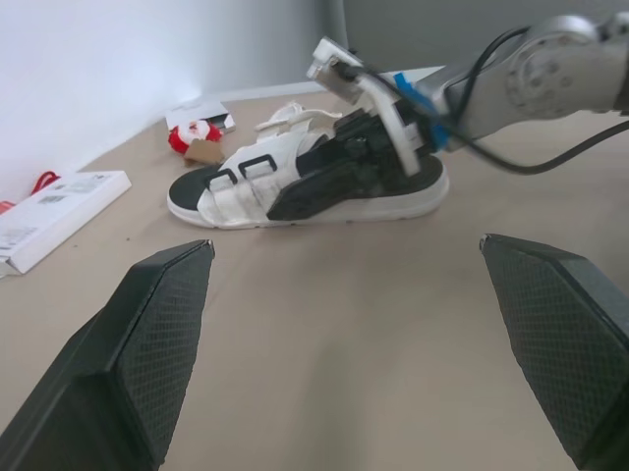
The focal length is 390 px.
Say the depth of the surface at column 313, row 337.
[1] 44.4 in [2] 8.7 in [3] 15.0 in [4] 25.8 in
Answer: [2]
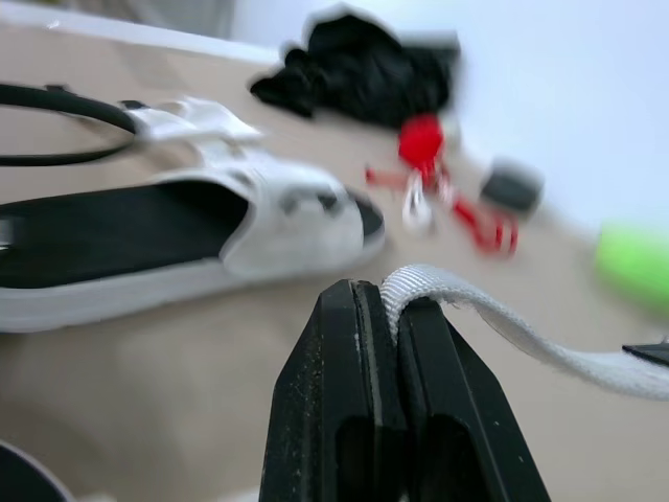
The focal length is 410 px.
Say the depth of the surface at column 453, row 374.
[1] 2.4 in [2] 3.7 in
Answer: [1]
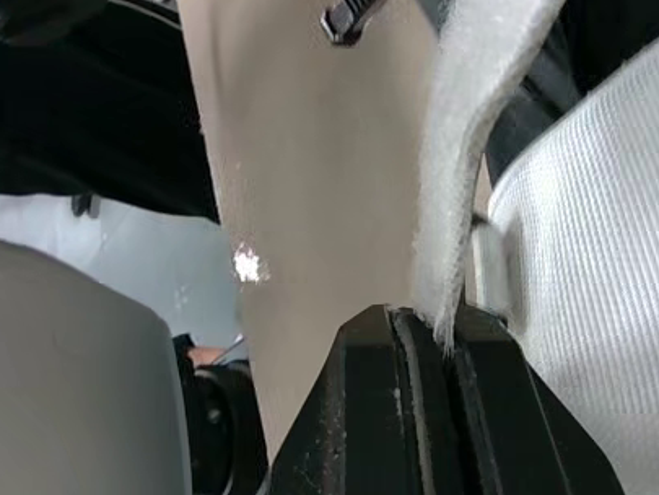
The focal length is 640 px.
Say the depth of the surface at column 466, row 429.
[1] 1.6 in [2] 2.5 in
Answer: [2]
